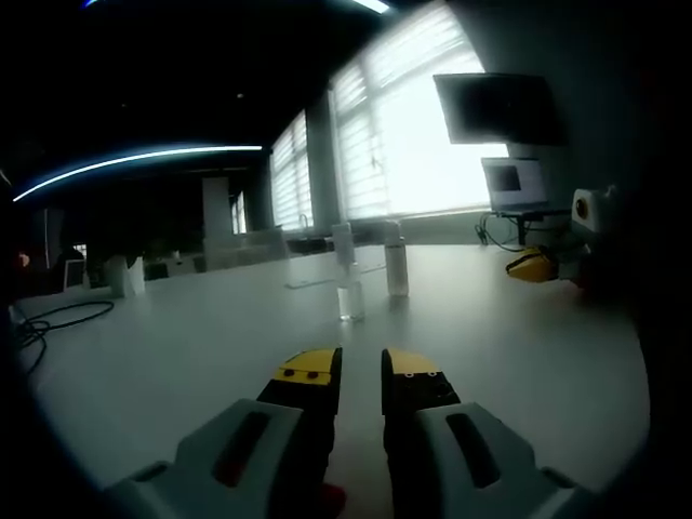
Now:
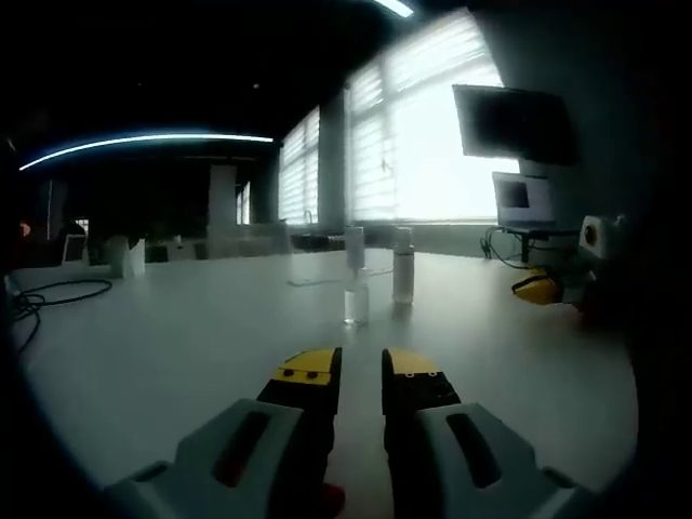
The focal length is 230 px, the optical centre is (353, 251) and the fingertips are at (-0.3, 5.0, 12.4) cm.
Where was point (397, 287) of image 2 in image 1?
[390, 279]
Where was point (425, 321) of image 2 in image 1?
[423, 313]
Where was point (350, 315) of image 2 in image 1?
[346, 311]
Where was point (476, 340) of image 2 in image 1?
[475, 331]
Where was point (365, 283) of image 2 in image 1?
[357, 279]
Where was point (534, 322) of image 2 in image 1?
[535, 303]
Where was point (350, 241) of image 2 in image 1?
[339, 239]
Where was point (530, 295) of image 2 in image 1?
[525, 275]
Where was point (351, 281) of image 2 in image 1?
[344, 278]
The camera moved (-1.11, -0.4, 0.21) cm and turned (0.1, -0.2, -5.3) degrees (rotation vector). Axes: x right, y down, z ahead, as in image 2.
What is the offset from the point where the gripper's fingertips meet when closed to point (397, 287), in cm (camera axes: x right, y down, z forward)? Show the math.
In image 1: (390, 279)
Lens distortion: small
With the camera's turn undone = (390, 279) rotated by (-0.1, 0.2, 5.3) degrees = (388, 283)
Parallax in x = 388 - 397 = -9 px, too small to triangulate
Estimated depth ≈ 35.1 cm
Right of the camera ≈ 6.9 cm
Down from the camera ≈ 5.6 cm
From the fingertips = (right, down, depth) - fingertips = (6.9, 5.6, 35.1) - (-0.3, 5.0, 12.4) = (7.2, 0.6, 22.7) cm
Between the fingers? no
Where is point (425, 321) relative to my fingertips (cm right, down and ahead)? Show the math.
In image 1: (423, 313)
Lens distortion: small
With the camera's turn undone = (423, 313) rotated by (-0.1, 0.2, 5.3) degrees = (418, 320)
Parallax in x = 418 - 425 = -7 px, too small to triangulate
Estimated depth ≈ 27.7 cm
Right of the camera ≈ 9.3 cm
Down from the camera ≈ 9.1 cm
From the fingertips = (right, down, depth) - fingertips = (9.3, 9.1, 27.7) - (-0.3, 5.0, 12.4) = (9.6, 4.1, 15.3) cm
Between the fingers? no
